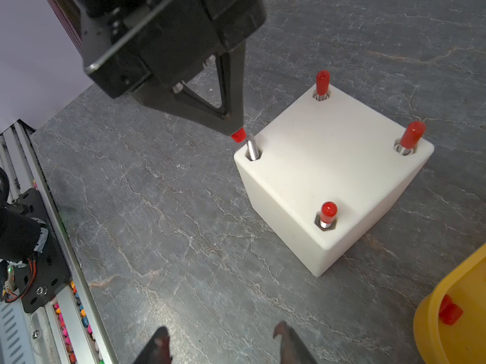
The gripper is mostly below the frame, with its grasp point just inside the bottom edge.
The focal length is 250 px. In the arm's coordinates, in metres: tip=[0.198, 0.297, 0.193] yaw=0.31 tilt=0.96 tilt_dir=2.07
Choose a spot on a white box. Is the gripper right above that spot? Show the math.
White box: pixel (328, 157)
Where the gripper would land: (269, 341)
Offset right in the picture ≈ 0.066 m
Offset up in the picture ≈ 0.121 m
Picture right, in the arm's axes = (cos(yaw), sin(yaw)) = (cos(0.31), sin(0.31)) = (0.952, 0.305)
Picture up, in the arm's axes = (-sin(yaw), cos(yaw)) = (-0.305, 0.952)
Move = offset right · picture right + offset up · picture up = 0.066 · (0.952, 0.305) + 0.121 · (-0.305, 0.952) = (0.026, 0.135) m
Target = tip + move = (0.198, 0.297) + (0.026, 0.135) = (0.224, 0.432) m
Length of the move = √(0.026² + 0.135²) = 0.137 m
Lined up (within 0.02 m)? 0.137 ≥ 0.02, so no
